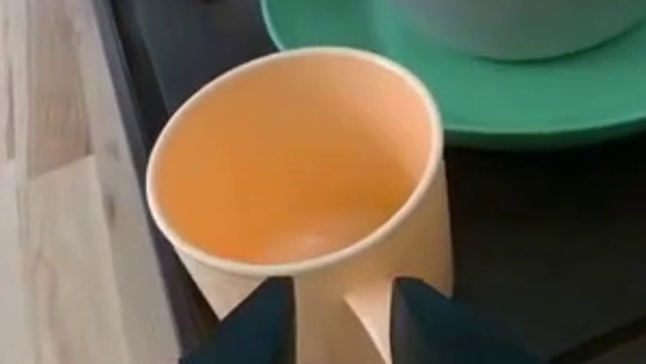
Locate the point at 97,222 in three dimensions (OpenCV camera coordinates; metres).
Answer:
(-0.108, 0.020, 0.329)

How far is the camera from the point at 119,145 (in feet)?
1.19

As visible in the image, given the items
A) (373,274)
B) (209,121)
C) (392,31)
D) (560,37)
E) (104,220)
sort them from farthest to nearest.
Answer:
(392,31) → (104,220) → (560,37) → (209,121) → (373,274)

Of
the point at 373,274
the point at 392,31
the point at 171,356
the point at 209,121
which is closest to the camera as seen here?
the point at 373,274

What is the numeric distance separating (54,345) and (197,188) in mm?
118

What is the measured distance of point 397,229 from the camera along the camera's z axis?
17.7cm

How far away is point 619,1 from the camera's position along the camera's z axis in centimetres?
28.1

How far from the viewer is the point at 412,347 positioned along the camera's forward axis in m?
0.10

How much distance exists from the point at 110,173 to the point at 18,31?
0.18 metres

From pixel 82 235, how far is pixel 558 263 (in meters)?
0.21

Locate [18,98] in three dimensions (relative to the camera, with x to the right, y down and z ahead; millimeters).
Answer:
(-183, -50, 411)

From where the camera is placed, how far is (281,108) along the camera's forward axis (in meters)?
0.24

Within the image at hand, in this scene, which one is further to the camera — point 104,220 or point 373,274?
point 104,220

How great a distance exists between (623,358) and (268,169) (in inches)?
5.14

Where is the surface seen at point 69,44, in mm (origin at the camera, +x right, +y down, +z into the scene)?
(-160, -87, 435)

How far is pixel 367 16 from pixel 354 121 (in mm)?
150

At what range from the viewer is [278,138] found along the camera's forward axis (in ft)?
0.80

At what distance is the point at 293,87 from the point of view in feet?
0.76

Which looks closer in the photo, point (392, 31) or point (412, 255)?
point (412, 255)

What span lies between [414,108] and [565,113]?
12.0 centimetres

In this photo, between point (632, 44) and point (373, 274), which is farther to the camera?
point (632, 44)

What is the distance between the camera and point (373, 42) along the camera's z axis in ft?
1.18

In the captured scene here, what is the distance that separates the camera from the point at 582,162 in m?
0.29
